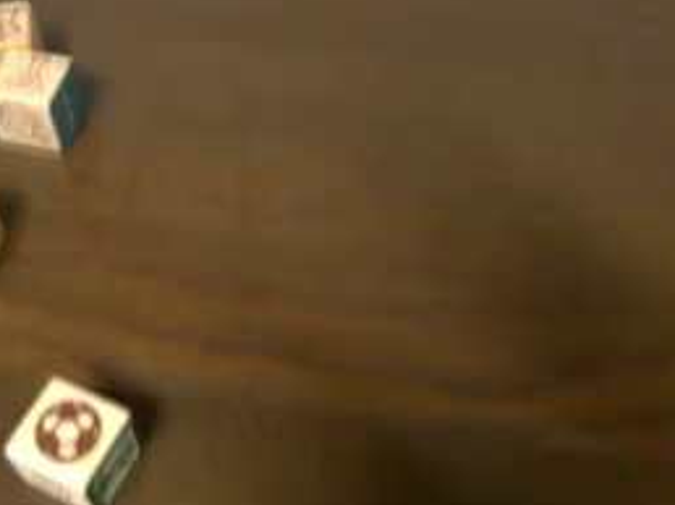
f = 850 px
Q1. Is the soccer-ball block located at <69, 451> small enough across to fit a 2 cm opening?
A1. no

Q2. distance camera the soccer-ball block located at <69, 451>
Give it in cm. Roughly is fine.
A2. 27

